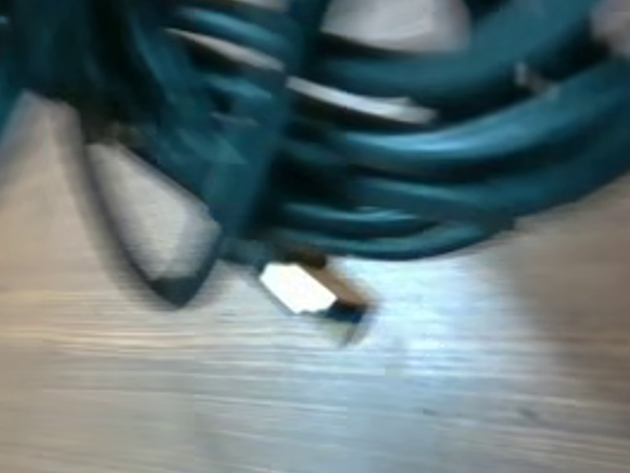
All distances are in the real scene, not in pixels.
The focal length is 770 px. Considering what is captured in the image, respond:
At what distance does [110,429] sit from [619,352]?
0.900 feet

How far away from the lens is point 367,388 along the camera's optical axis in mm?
316

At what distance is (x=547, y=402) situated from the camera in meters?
0.271

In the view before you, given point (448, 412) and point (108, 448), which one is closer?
point (448, 412)

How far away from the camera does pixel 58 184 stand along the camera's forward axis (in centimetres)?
48.7

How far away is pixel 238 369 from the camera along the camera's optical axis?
0.363 m

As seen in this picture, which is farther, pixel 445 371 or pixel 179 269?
pixel 179 269

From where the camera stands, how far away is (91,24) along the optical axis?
0.127 meters

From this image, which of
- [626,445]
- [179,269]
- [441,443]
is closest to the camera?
[626,445]

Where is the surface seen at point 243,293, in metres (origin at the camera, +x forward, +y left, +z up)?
(0.367, 0.035, -0.027)

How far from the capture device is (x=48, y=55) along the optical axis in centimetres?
12.8

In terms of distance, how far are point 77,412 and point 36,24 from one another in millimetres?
360

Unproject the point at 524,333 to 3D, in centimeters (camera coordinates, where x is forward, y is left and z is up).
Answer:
(28.0, -7.1, -3.4)

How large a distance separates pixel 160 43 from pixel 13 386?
0.430m

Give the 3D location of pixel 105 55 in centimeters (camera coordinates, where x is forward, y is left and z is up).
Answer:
(12.9, 3.6, 3.1)

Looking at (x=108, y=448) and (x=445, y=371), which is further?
(x=108, y=448)

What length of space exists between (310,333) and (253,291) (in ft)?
0.133

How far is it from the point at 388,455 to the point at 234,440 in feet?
0.281

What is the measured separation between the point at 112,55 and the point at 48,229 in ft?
1.272

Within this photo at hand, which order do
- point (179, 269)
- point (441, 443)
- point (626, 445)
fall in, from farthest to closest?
point (179, 269)
point (441, 443)
point (626, 445)

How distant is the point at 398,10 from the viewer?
0.332 metres

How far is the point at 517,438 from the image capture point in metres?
0.276

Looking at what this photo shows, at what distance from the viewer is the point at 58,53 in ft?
0.419
